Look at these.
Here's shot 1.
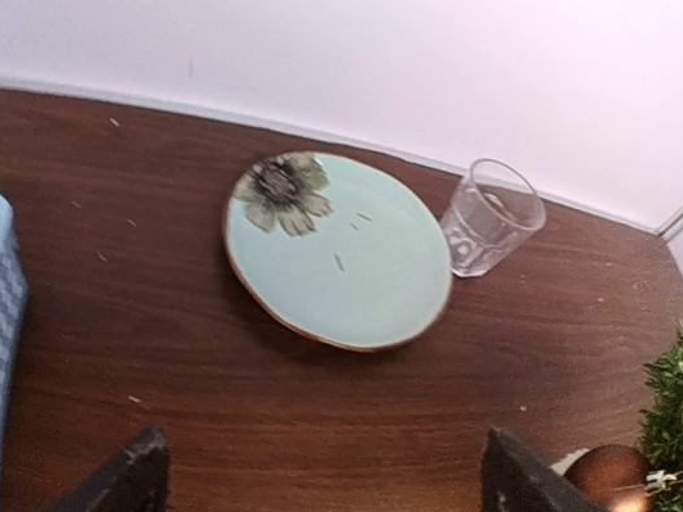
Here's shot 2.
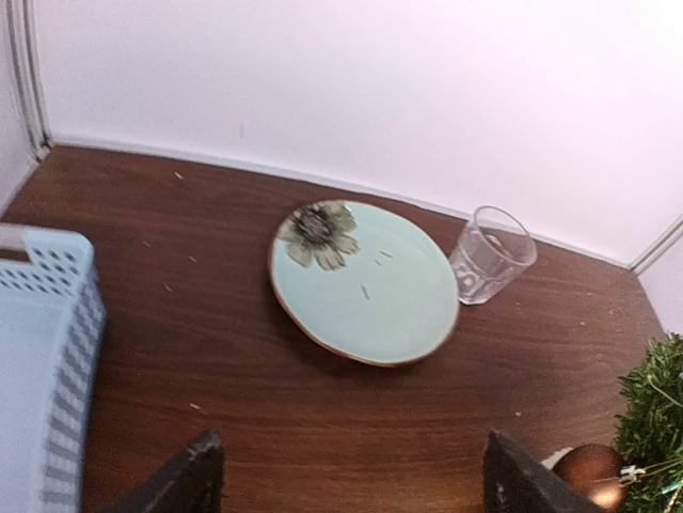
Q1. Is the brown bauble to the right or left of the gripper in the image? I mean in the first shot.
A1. Right.

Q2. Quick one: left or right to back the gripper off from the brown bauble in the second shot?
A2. Left.

